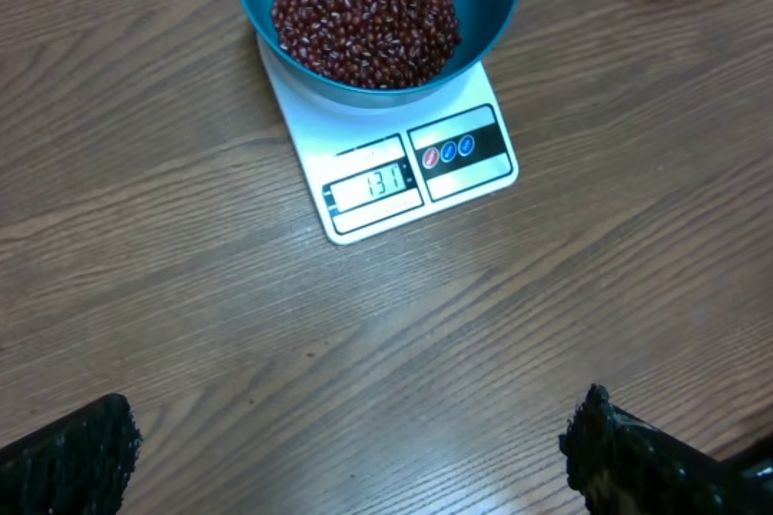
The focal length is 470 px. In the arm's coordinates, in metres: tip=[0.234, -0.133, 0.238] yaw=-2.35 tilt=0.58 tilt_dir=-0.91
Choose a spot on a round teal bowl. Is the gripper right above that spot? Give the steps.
Round teal bowl: at (483, 37)
Spot straight below the gripper: (330, 344)
Gap right in the picture ≈ 0.089 m
Gap up in the picture ≈ 0.192 m
Picture right, in the arm's axes = (cos(yaw), sin(yaw)) = (cos(-2.35), sin(-2.35)) = (-0.703, -0.711)
Picture up, in the arm's axes = (-sin(yaw), cos(yaw)) = (0.711, -0.703)
Move = gap right × picture right + gap up × picture up = 0.089 × (-0.703, -0.711) + 0.192 × (0.711, -0.703) = (0.074, -0.198) m
New position = tip + move = (0.234, -0.133) + (0.074, -0.198) = (0.308, -0.331) m
Length of the move = √(0.074² + (-0.198)²) = 0.211 m
Lined up (within 0.02 m)? 0.211 ≥ 0.02, so no
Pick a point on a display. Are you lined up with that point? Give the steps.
Display: at (375, 185)
Spot straight below the gripper: (330, 344)
Gap right in the picture ≈ 0.030 m
Gap up in the picture ≈ 0.114 m
Picture right, in the arm's axes = (cos(yaw), sin(yaw)) = (cos(-2.35), sin(-2.35)) = (-0.703, -0.711)
Picture up, in the arm's axes = (-sin(yaw), cos(yaw)) = (0.711, -0.703)
Move = gap right × picture right + gap up × picture up = 0.030 × (-0.703, -0.711) + 0.114 × (0.711, -0.703) = (0.060, -0.101) m
New position = tip + move = (0.234, -0.133) + (0.060, -0.101) = (0.294, -0.234) m
Length of the move = √(0.060² + (-0.101)²) = 0.117 m
Lined up (within 0.02 m)? 0.117 ≥ 0.02, so no
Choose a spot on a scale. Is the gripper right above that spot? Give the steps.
Scale: at (410, 159)
Spot straight below the gripper: (330, 344)
Gap right in the picture ≈ 0.055 m
Gap up in the picture ≈ 0.134 m
Picture right, in the arm's axes = (cos(yaw), sin(yaw)) = (cos(-2.35), sin(-2.35)) = (-0.703, -0.711)
Picture up, in the arm's axes = (-sin(yaw), cos(yaw)) = (0.711, -0.703)
Move = gap right × picture right + gap up × picture up = 0.055 × (-0.703, -0.711) + 0.134 × (0.711, -0.703) = (0.057, -0.133) m
New position = tip + move = (0.234, -0.133) + (0.057, -0.133) = (0.291, -0.266) m
Length of the move = √(0.057² + (-0.133)²) = 0.145 m
Lined up (within 0.02 m)? 0.145 ≥ 0.02, so no
